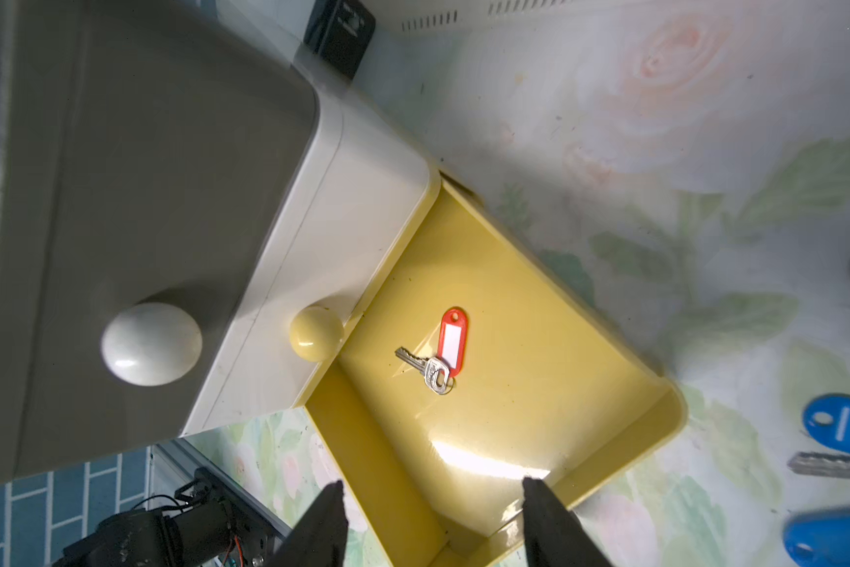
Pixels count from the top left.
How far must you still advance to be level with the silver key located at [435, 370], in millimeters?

150 mm forward.

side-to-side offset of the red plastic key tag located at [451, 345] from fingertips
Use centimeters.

1.9 cm to the right to line up with the red plastic key tag located at [451, 345].

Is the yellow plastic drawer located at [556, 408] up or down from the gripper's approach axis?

In the tool frame, the vertical direction toward the yellow plastic drawer located at [556, 408] is down.

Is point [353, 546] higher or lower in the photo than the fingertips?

Point [353, 546] is lower in the photo.

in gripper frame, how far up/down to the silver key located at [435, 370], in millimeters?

For the arm to point straight at the silver key located at [435, 370], its up/down shift in the end effector's frame is 71 mm down.

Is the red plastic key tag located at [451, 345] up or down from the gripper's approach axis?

In the end effector's frame, the vertical direction toward the red plastic key tag located at [451, 345] is down.

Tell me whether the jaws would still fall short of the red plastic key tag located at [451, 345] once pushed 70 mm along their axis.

yes

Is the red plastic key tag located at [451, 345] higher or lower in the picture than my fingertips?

The red plastic key tag located at [451, 345] is higher in the picture.

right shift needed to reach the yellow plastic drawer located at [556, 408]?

yes

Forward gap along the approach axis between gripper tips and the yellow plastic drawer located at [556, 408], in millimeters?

101 mm in the pointing direction.

